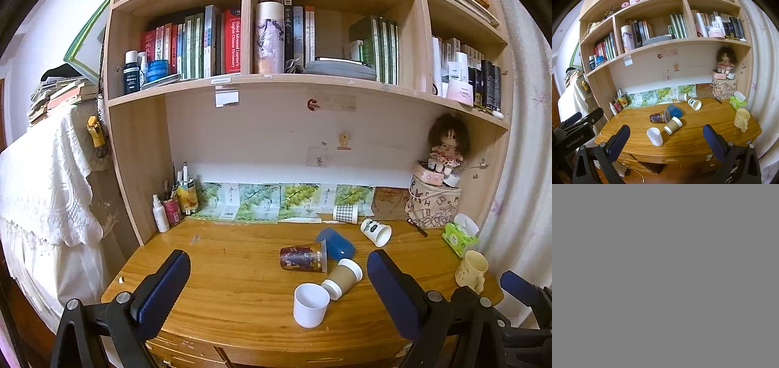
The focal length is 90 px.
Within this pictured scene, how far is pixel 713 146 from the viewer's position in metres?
0.08

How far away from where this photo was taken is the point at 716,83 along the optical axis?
1.909ft

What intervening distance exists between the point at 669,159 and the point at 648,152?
10.8cm

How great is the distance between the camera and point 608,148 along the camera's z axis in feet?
0.20

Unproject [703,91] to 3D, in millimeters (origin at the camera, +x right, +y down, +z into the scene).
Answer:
(340, -75, 751)

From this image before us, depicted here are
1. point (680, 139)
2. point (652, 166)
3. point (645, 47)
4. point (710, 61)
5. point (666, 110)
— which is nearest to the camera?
point (645, 47)

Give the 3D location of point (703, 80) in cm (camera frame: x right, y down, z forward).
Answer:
(31.5, -17.0, 70.1)

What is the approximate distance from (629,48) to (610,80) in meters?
0.52

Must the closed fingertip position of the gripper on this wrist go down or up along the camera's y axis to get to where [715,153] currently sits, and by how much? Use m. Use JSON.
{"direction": "down", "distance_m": 0.022}

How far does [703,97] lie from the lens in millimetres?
706

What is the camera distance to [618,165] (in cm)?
68.1

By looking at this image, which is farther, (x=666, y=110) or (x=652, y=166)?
(x=652, y=166)

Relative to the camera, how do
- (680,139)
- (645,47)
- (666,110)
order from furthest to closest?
(666,110), (680,139), (645,47)

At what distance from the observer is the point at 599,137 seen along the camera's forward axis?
18.93 inches

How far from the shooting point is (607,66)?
0.68 metres

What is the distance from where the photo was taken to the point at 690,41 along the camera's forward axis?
1.799ft

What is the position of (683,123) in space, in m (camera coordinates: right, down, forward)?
(0.100, 0.140, 0.505)

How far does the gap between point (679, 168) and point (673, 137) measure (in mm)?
722

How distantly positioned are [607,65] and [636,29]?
1.631 feet

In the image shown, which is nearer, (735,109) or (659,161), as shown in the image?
(659,161)

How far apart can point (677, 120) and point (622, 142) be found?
1.249ft

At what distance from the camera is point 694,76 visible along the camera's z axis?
693mm

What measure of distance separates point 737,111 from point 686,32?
1.796 feet

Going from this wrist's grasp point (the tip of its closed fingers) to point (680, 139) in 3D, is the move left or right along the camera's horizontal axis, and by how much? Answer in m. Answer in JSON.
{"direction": "right", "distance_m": 0.069}

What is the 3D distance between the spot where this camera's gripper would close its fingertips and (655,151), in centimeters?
33.1

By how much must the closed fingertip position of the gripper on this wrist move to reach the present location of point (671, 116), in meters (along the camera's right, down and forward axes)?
(0.030, 0.073, 0.429)

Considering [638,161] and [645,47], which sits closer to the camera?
[645,47]
